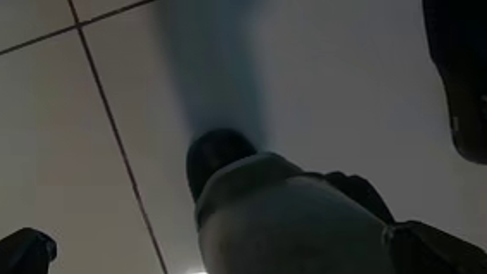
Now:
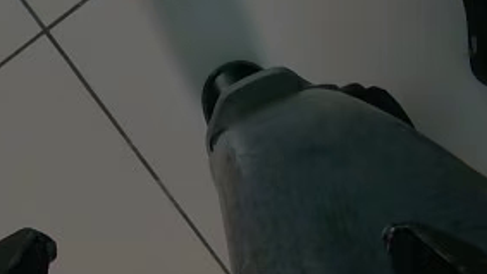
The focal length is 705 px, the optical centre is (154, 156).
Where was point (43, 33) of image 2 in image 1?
[76, 28]
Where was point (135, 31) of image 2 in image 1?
[160, 54]
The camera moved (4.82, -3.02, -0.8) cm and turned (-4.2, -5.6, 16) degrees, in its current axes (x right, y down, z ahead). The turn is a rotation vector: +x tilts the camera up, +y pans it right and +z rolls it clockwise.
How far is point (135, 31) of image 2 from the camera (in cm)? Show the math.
In image 1: (160, 54)
Lens distortion: small
With the camera's turn undone = (160, 54) rotated by (4.2, 5.6, -16) degrees = (193, -7)
Disparity in x = 193 - 135 = 58 px
Pixels from centre = 193 - 154 = 39 px
Depth = (focal length · move right - pixels from centre · move ahead) / disparity = (705 · 4.82 - 39 · (-0.8)) / 58 = (3398.1 - (-31.2)) / 58 = 3429.3 / 58 = 59.1 cm
